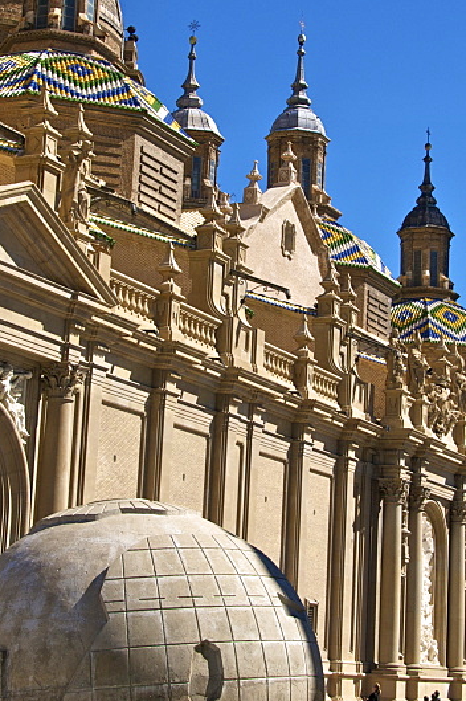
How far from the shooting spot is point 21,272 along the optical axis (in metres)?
30.5

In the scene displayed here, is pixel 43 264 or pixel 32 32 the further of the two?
pixel 32 32

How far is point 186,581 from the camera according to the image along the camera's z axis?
31.0ft

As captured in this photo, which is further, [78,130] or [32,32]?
[32,32]

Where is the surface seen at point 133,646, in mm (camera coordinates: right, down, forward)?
(-550, 1625, 9007)

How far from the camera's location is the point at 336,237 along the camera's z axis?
68.3 m

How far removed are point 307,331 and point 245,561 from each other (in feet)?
117

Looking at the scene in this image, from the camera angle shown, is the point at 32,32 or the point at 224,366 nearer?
the point at 224,366

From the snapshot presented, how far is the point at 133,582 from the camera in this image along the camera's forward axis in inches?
366

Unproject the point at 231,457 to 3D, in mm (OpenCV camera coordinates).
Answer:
(-47, 2613, 39704)

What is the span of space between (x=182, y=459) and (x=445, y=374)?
75.3 feet

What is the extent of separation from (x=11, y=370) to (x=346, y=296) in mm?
20469

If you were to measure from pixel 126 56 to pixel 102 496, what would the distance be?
24.3m

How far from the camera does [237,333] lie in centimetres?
4020

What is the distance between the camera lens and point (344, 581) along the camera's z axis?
46.3 metres

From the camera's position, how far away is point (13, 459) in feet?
102

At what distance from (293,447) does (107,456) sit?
10057mm

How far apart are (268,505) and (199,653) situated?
32886mm

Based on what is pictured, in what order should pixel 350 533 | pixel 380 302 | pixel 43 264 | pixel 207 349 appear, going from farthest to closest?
pixel 380 302 > pixel 350 533 > pixel 207 349 > pixel 43 264

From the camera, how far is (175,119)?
7579 cm

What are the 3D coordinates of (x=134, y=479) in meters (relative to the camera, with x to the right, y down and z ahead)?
(-2.15, 2.80, 35.60)

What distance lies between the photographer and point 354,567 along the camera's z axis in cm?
4727

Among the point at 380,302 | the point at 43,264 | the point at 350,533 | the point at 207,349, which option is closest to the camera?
the point at 43,264
